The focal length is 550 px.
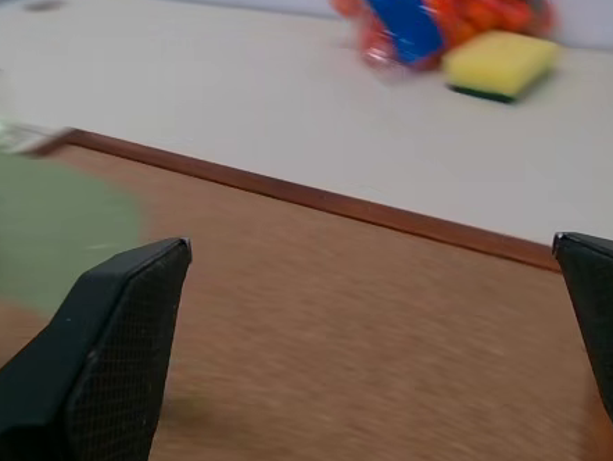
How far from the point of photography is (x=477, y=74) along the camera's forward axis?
1.464 ft

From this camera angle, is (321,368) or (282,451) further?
(321,368)

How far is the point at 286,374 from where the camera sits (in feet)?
0.71

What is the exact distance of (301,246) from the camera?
28.4 centimetres

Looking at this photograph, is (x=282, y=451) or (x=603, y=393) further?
(x=282, y=451)

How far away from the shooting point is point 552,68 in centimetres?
50.6

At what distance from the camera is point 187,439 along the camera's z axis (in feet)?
0.64

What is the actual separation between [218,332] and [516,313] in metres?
0.13

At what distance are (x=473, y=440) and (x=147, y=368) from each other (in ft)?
0.48

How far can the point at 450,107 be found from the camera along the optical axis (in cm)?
44.2

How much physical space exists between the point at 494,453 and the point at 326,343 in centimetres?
7.6

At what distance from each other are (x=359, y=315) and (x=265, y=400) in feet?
0.19

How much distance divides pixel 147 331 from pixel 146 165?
0.30 m

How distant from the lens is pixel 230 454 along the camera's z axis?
0.624 feet

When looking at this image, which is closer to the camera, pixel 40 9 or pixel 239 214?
pixel 239 214

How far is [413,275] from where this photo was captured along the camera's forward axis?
26.2 cm

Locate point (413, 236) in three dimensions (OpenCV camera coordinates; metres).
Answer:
(0.057, 0.003, 0.287)

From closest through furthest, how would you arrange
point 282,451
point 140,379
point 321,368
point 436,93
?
point 140,379 → point 282,451 → point 321,368 → point 436,93

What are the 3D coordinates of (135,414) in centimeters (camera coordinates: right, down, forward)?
(-2.3, 2.4, 7.4)

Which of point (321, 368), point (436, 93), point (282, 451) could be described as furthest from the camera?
point (436, 93)

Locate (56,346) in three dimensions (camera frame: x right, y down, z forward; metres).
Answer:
(-0.029, 0.014, 0.065)

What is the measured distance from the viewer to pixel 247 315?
24.4 centimetres

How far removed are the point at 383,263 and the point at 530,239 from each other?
0.287 ft
